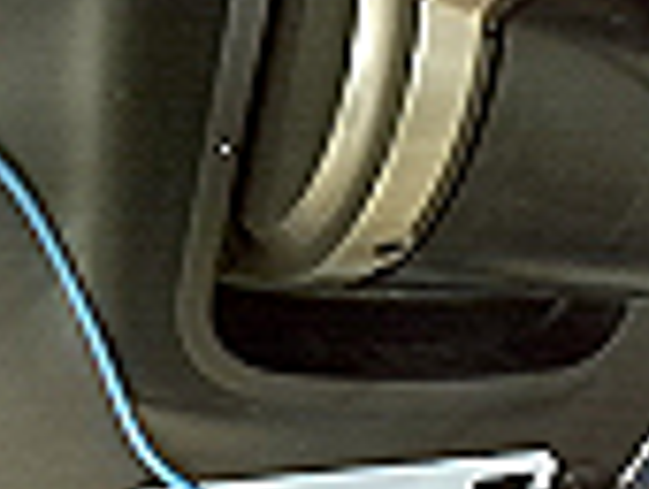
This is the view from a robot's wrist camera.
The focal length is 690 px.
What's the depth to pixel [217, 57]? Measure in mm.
192
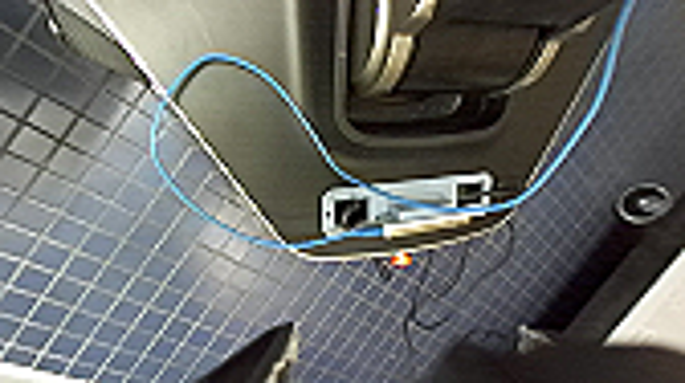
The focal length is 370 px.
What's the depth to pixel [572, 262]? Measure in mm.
1195
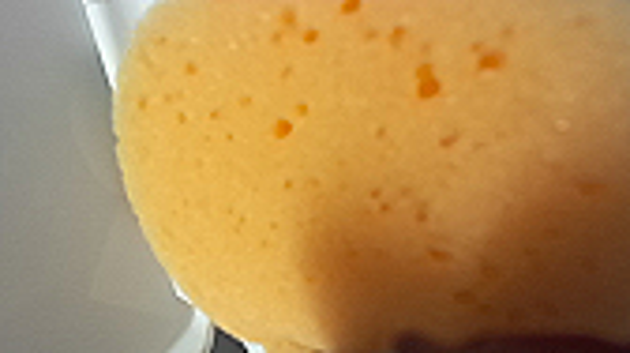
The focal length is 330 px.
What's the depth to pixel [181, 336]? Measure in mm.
208
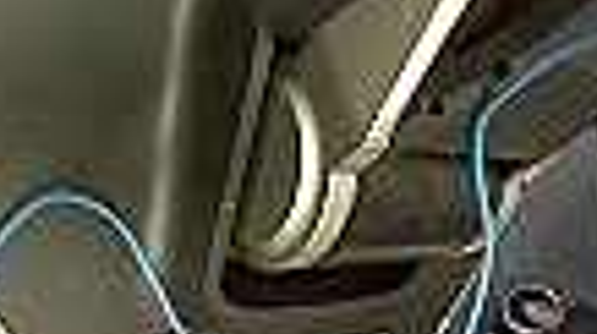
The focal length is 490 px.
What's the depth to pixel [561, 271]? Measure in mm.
1493
